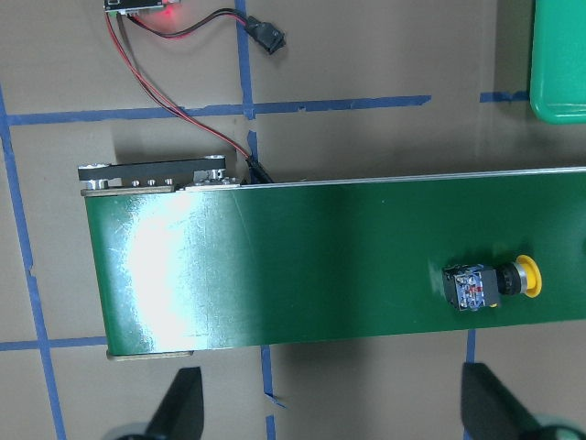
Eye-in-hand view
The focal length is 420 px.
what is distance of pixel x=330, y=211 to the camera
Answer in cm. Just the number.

37.6

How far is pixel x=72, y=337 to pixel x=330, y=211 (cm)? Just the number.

32.0

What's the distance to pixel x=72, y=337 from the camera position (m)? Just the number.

0.464

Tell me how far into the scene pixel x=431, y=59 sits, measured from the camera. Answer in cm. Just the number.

42.4

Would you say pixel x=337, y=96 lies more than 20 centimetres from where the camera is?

Yes.

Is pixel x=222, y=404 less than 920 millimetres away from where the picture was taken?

Yes.

